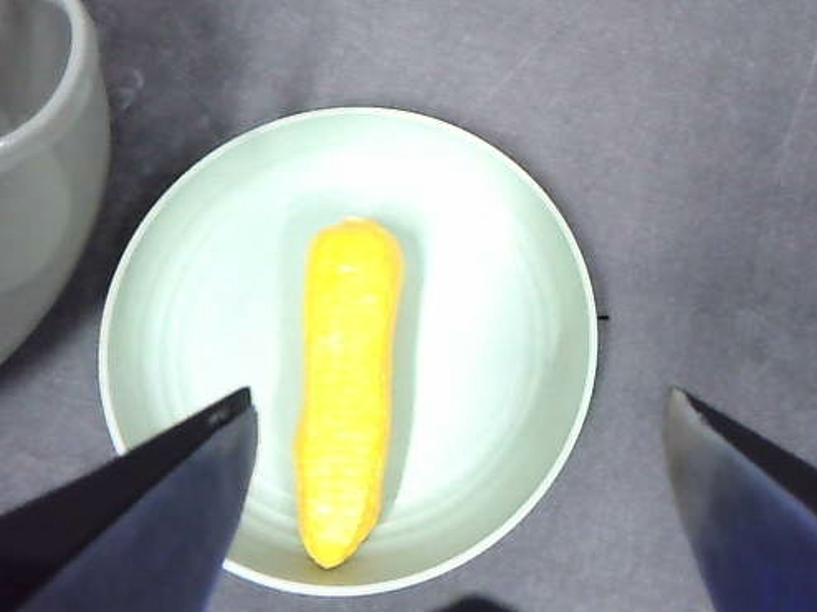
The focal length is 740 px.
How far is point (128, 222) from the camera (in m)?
0.337
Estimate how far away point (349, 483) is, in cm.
27.6
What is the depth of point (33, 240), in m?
0.270
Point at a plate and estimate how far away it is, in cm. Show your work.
Position in the image: (500, 348)
Opposite edges: (190, 170), (516, 522)
Apparent span = √((516 - 190)² + (522 - 170)²) = 480 px
True span ≈ 19.7 cm
Depth = focal length × true span / apparent span = 740 × 19.7 / 480 = 30.4 cm
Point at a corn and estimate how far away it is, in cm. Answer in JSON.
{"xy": [346, 387], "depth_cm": 28.4}
